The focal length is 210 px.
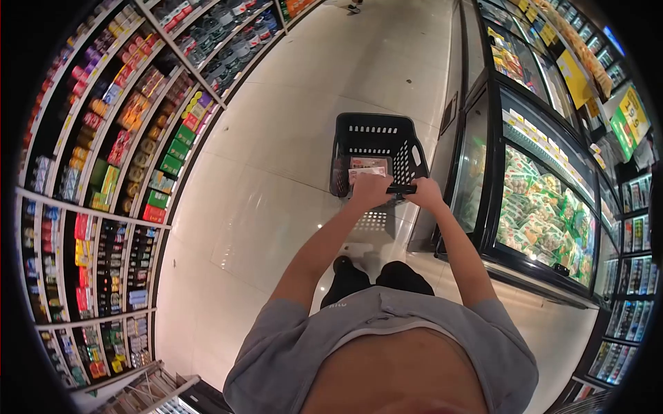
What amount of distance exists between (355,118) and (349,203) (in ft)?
2.07

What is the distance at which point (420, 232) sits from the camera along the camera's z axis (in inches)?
50.12

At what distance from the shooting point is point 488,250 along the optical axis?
509 mm

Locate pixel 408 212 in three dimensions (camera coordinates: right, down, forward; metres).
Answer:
(0.433, -0.022, 1.306)

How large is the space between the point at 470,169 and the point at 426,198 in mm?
564

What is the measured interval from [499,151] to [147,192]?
6.477 ft

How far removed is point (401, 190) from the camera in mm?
527

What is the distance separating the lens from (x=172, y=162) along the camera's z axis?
1191mm

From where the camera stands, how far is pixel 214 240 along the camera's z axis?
1341 millimetres

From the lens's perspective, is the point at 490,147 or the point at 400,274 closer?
the point at 490,147

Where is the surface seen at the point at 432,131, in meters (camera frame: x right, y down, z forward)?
(0.673, -0.613, 1.352)

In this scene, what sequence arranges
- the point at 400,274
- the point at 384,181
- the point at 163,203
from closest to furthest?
the point at 384,181, the point at 400,274, the point at 163,203

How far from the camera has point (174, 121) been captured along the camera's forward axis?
1026mm

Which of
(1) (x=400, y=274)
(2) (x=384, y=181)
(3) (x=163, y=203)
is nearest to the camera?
(2) (x=384, y=181)

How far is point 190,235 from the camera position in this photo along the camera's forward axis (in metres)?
1.34

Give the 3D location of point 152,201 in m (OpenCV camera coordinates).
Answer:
(-1.367, -0.106, 1.084)

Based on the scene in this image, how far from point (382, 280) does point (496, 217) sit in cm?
52.6

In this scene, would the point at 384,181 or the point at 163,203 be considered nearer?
the point at 384,181

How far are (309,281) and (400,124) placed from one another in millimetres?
913

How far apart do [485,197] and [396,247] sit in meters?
0.79

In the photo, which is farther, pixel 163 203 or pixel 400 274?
pixel 163 203

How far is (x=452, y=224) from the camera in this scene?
0.43 metres

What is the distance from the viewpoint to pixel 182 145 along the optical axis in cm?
120.9
